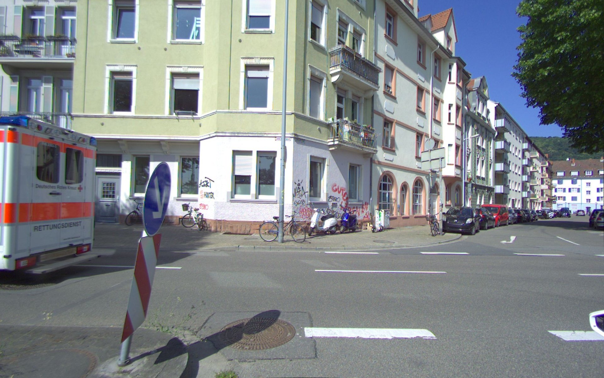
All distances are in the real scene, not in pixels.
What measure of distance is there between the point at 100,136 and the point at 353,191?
1416cm

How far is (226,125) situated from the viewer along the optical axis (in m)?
13.5

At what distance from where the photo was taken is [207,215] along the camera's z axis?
45.0 feet

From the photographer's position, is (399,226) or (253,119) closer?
(253,119)

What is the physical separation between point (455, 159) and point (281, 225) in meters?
22.3

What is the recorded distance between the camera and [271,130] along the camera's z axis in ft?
43.7

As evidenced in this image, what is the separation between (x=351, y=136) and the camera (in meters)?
16.6

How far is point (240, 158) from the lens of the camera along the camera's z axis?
13590 millimetres

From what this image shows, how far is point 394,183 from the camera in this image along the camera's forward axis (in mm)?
20356

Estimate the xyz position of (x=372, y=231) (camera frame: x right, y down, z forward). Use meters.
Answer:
(3.30, 1.88, 14.95)

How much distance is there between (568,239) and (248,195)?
1477 centimetres

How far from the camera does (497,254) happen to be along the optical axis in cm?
928

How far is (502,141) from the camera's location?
4059 cm

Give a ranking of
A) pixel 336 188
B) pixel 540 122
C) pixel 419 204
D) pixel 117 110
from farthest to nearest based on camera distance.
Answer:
pixel 540 122
pixel 419 204
pixel 117 110
pixel 336 188

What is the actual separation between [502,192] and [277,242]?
4612 centimetres

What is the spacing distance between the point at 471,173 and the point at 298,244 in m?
29.8

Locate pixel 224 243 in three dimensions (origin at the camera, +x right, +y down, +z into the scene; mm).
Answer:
(-2648, 1650, 10232)

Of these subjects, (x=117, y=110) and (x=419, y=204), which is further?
(x=419, y=204)

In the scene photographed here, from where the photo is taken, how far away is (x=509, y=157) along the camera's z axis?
49.2 meters

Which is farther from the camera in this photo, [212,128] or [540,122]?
[540,122]

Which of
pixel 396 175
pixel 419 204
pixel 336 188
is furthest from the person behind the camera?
pixel 419 204

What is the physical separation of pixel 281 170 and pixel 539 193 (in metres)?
88.3

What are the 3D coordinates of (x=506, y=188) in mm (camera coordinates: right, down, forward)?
(27669, -314, 42452)
